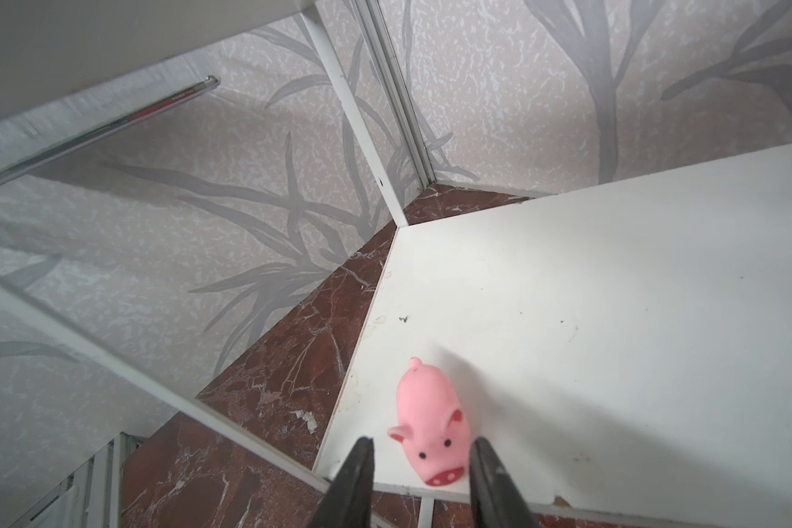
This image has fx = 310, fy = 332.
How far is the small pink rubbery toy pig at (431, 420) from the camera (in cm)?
12.5
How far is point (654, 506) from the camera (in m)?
0.10
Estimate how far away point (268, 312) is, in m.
0.60
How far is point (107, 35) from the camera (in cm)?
9.5
